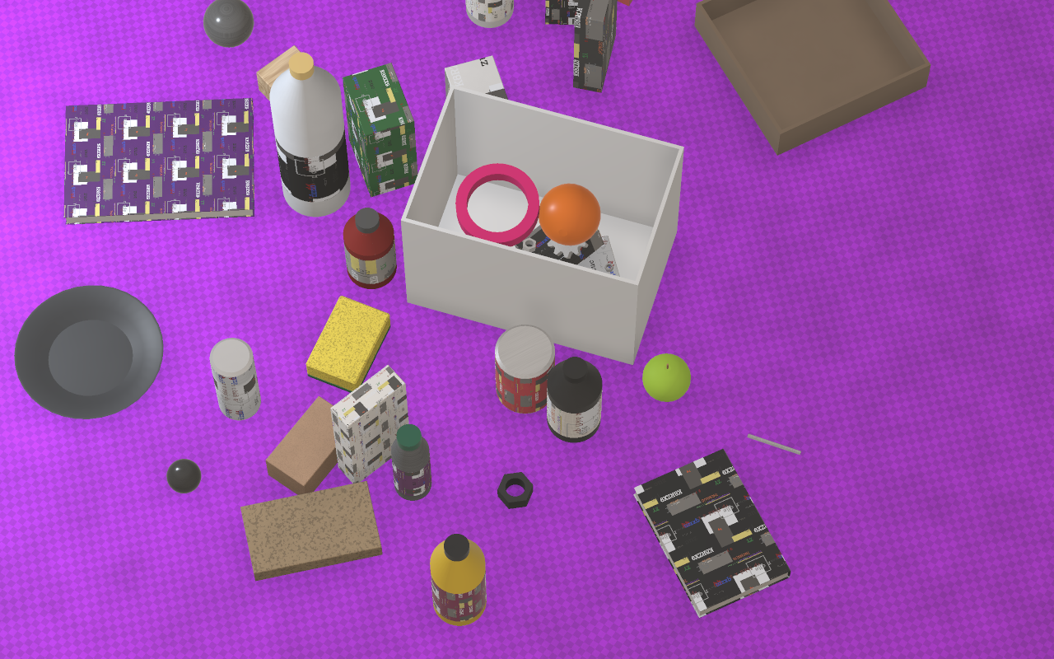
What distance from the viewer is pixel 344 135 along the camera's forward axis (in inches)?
159.56

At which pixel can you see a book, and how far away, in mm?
(159, 161), 4177 mm

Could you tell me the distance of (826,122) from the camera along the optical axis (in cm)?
418.8

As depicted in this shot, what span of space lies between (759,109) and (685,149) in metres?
0.11

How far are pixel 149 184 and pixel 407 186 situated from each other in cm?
33.3

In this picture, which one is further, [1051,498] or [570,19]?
[570,19]

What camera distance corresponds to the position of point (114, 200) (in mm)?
4151

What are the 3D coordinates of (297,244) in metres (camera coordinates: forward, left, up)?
(4.144, 0.295, 0.110)

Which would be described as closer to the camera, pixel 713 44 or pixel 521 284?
pixel 521 284

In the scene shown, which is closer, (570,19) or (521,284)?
(521,284)

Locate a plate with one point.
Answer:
(88, 352)

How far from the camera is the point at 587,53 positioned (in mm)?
4161

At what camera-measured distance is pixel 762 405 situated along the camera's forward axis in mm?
4041

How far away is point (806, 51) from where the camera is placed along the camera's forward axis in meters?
4.27

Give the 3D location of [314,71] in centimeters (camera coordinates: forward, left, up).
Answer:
(391.7, 25.9, 31.4)

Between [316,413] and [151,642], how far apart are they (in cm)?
34.8

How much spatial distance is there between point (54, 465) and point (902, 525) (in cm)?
105.3

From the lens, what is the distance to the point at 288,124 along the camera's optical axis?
3.96 m

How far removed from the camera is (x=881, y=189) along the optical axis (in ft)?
13.71
